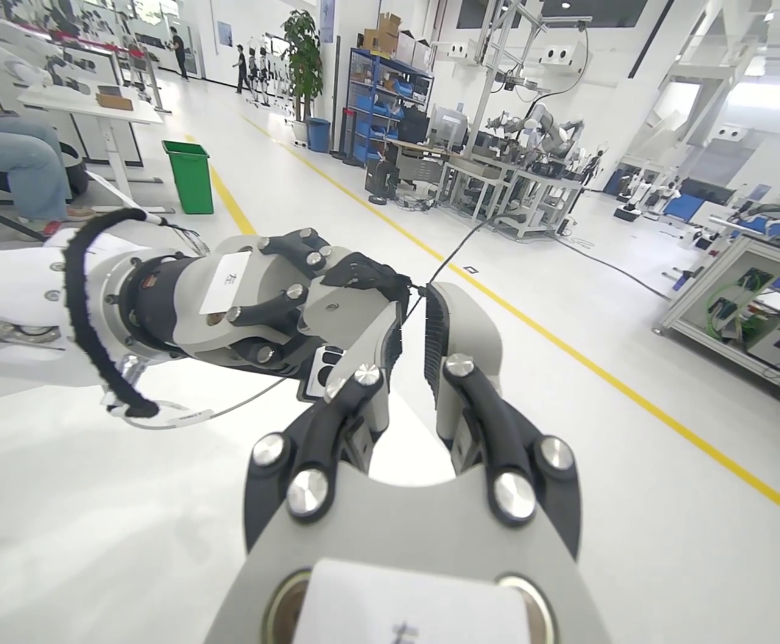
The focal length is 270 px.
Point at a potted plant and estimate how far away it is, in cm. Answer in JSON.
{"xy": [303, 43], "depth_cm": 441.1}
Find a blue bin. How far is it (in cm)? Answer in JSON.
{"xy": [317, 133], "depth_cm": 488.9}
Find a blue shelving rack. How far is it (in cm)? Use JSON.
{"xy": [391, 91], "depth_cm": 429.8}
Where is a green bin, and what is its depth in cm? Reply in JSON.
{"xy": [187, 176], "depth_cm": 208.9}
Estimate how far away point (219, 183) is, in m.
2.85
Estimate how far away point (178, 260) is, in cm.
16.5
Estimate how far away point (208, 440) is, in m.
0.37
